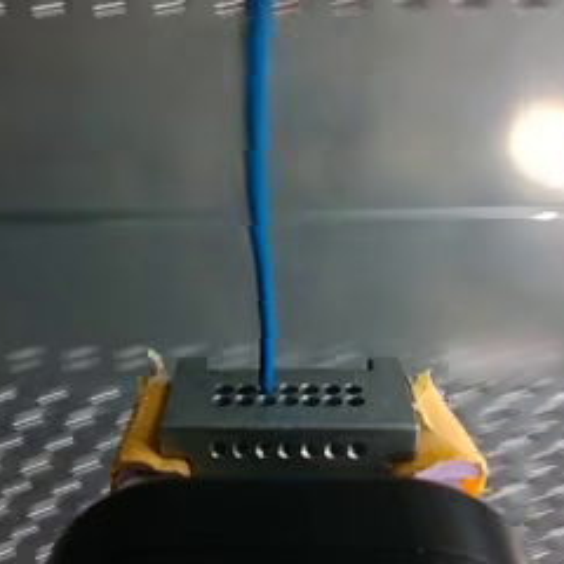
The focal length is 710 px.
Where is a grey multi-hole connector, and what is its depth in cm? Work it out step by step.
Pixel: (334, 428)
Endpoints: (165, 416), (414, 419)
Apparent span = √((414 − 165)² + (419 − 416)²) = 249 px
Physical span ≈ 4.0 cm
Distance from the camera = focal length × physical span / apparent span = 710 × 4.0 / 249 = 11.4 cm
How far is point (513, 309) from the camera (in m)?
0.263
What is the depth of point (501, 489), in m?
0.284
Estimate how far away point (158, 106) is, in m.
0.243
